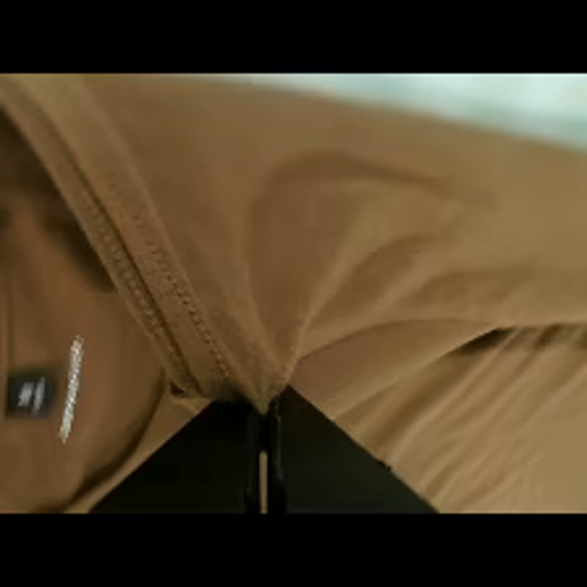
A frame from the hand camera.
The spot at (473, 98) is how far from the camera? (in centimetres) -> Roughly 29.7 cm.
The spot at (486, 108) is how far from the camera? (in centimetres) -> Roughly 30.3 cm.
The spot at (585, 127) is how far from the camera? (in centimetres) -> Roughly 35.3 cm.
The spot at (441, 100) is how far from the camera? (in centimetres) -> Roughly 28.5 cm.
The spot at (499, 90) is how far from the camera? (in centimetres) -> Roughly 30.6 cm.
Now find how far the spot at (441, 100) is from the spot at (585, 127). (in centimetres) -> Roughly 12.0 cm.
